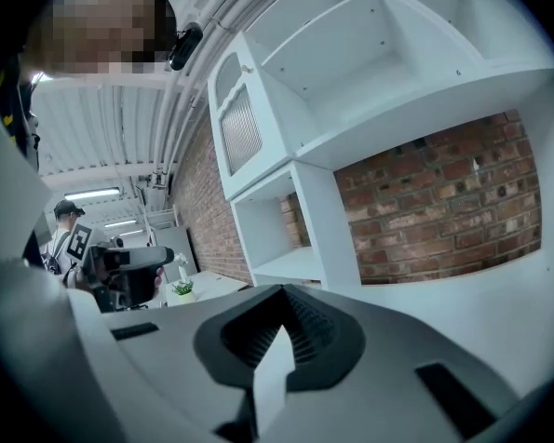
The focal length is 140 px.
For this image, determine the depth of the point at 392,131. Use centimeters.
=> 21.1 cm
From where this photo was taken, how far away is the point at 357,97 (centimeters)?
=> 32.9 cm
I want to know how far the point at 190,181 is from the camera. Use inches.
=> 69.7 in
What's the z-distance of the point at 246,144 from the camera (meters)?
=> 0.363 m
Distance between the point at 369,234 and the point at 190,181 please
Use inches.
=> 83.5 in
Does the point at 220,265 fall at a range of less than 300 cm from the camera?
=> Yes
